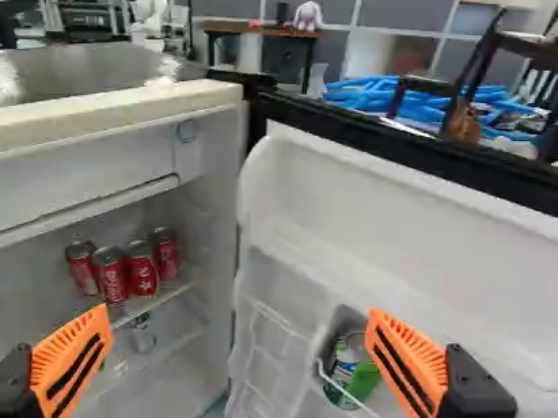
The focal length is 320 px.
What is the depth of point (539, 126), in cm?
272.9
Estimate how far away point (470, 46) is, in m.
3.105
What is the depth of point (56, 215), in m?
0.436
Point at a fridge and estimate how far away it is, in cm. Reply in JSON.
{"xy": [462, 263], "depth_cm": 30.8}
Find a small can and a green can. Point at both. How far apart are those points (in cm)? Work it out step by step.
Small can: pixel (109, 259), depth ≈ 58.5 cm
Green can: pixel (353, 369), depth ≈ 41.0 cm
Offset across the image ≈ 40.1 cm
Depth offset = 58.5 − 41.0 = 17.5 cm
Distance = √(offset across the image² + depth offset²) = √(40.1² + 17.5²) = 43.8 cm
